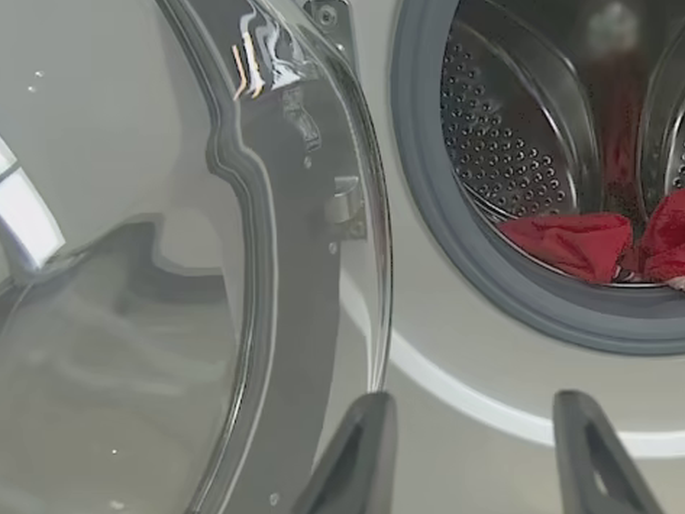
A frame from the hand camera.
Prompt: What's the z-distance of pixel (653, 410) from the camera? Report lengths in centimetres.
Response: Looks like 45.1 centimetres.

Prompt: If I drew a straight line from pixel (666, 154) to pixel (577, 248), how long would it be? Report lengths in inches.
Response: Looks like 10.9 inches.

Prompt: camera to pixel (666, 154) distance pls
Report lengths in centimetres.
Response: 68.6 centimetres.

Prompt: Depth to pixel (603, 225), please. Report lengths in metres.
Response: I'd say 0.481 metres.

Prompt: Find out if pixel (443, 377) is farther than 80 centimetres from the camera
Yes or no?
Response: No

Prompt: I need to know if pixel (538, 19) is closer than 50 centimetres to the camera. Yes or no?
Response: No

